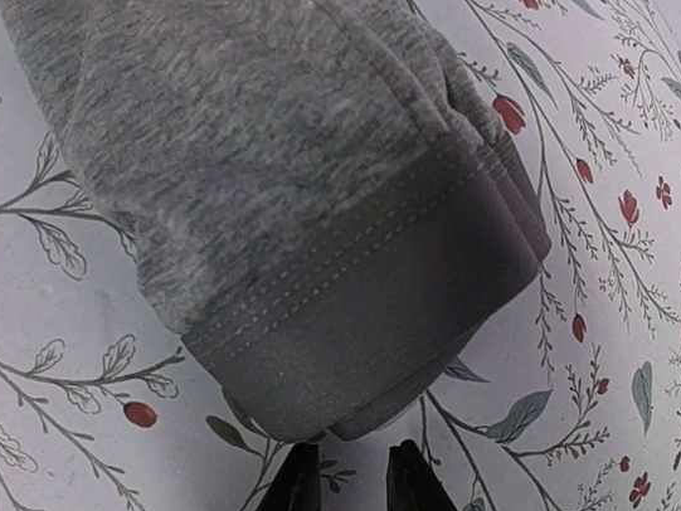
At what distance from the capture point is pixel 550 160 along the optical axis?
0.142m

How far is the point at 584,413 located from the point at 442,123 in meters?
0.123

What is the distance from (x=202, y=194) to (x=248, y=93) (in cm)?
2.0

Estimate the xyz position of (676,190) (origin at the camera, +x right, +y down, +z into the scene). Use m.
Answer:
(0.177, -0.032, 0.176)

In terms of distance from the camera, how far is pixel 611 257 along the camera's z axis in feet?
0.481

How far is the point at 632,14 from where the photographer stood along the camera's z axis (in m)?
0.197

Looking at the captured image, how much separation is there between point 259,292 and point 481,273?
0.128 feet

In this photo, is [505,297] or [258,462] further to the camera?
[258,462]

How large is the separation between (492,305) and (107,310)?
8.3 centimetres

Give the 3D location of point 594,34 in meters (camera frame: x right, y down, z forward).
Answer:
(0.130, -0.112, 0.172)

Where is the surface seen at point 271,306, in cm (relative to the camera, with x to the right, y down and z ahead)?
(-1.2, 0.9, 7.4)

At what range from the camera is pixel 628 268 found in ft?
0.492

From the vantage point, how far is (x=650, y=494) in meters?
0.141

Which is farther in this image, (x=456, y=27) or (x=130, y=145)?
(x=456, y=27)

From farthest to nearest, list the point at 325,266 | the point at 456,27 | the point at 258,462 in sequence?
the point at 456,27, the point at 258,462, the point at 325,266

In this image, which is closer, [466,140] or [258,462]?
[466,140]

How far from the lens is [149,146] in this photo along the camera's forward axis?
0.075m

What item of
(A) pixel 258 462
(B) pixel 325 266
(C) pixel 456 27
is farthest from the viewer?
(C) pixel 456 27

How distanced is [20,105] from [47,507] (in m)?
0.103

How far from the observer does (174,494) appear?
0.087 meters

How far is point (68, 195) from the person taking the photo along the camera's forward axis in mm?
89

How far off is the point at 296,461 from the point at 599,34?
0.233m

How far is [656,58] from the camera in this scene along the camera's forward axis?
19.7 centimetres
